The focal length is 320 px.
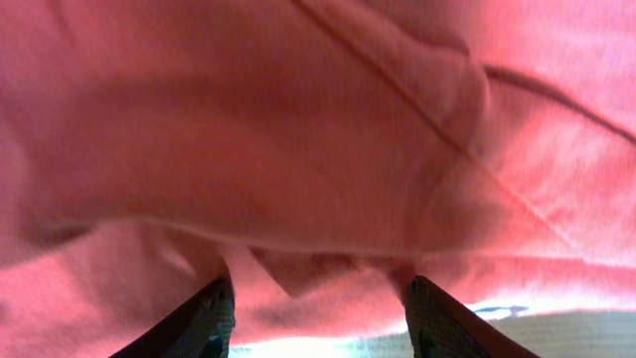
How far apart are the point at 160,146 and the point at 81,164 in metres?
0.019

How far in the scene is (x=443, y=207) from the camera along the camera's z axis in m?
0.094

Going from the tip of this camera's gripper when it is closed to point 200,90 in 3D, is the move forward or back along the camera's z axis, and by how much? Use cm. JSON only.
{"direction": "back", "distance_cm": 1.8}

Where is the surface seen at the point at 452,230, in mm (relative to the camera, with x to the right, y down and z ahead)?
(39, 15, 96)

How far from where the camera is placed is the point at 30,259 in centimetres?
8.0

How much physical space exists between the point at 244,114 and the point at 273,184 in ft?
0.062

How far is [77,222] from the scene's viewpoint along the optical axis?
0.079 meters

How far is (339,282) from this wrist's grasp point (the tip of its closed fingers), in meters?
0.007

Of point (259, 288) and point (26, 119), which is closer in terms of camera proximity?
point (26, 119)

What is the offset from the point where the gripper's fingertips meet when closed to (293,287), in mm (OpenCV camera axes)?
(-7, -2, 1)

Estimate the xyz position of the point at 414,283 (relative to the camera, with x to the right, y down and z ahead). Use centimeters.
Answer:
(2.6, 2.9, 9.0)

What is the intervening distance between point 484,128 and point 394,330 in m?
0.070

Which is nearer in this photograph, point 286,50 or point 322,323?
point 286,50

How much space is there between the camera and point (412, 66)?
82 millimetres

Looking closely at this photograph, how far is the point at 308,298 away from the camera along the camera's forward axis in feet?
0.320

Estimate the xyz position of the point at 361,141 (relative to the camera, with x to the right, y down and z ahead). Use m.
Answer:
(0.011, -0.010, 0.087)

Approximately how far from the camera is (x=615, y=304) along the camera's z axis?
0.400 feet

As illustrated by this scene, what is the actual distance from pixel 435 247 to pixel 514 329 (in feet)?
0.181

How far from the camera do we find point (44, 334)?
89 mm

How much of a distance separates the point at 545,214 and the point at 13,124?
5.76 inches

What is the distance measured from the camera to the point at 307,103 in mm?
82

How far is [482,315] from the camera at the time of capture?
0.365 ft

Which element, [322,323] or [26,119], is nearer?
[26,119]

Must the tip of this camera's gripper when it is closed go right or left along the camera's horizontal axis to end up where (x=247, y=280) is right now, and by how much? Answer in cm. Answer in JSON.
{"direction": "left", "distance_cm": 2.0}
